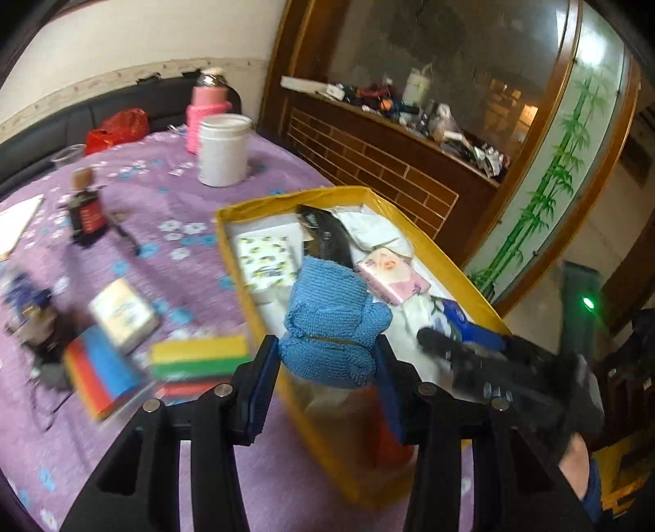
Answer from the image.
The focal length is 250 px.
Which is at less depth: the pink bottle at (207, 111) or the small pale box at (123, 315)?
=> The small pale box is closer.
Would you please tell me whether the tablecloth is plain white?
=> No, the tablecloth is not plain white.
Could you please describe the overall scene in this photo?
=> A black gripper reaches over a table covered with a purple flowered cloth, where a yellow-rimmed container holds a blue knitted item and various small packages. Bottles, a white jar and colourful blocks or sponges sit around the container. In the background there is a cluttered ledge with brick-patterned panelling and a glass panel decorated with green bamboo.
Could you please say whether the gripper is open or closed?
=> The gripper is open, with a gap between its jaws.
